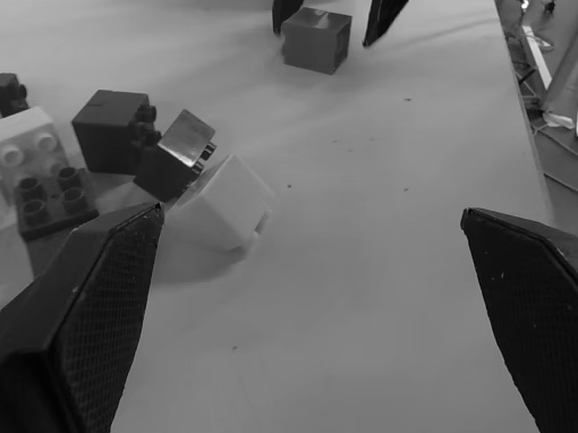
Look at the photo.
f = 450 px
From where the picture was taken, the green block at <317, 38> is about 295 millimetres away.
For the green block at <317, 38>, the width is 46 millimetres.
